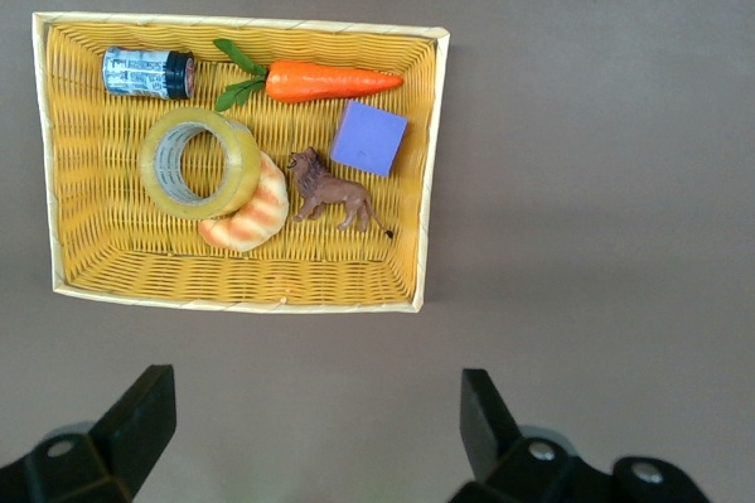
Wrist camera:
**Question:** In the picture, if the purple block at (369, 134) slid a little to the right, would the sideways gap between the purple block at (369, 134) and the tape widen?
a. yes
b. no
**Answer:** a.

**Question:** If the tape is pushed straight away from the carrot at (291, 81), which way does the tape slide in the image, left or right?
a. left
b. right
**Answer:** a.

